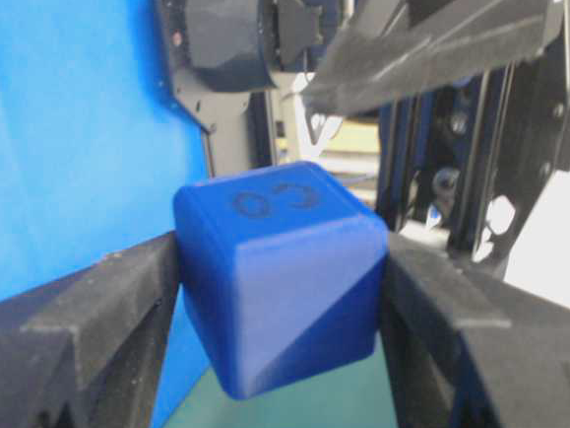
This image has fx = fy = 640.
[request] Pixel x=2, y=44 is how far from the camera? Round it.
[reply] 41 cm
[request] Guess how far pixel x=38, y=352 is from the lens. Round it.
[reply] 9 cm
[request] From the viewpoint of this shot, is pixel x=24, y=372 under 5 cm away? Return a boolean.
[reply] false
